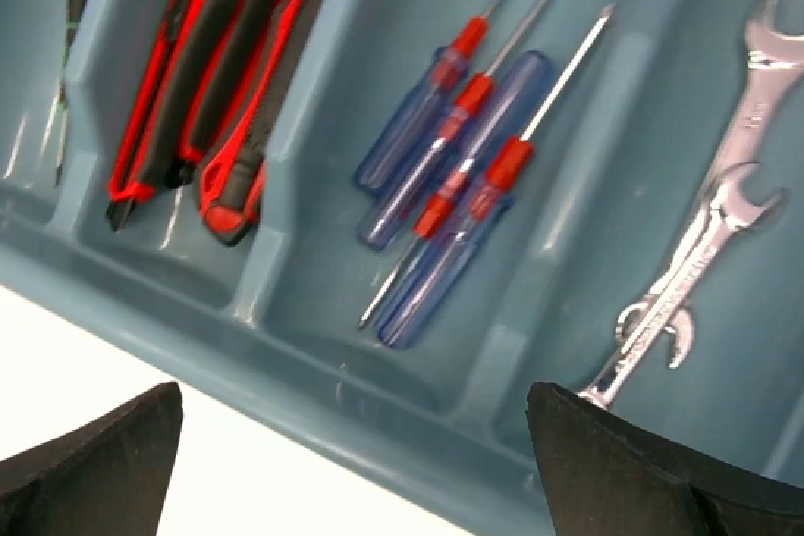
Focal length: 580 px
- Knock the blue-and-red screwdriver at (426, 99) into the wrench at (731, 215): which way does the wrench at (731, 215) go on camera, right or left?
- right
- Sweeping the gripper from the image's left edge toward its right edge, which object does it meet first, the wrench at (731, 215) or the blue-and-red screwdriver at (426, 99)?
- the blue-and-red screwdriver
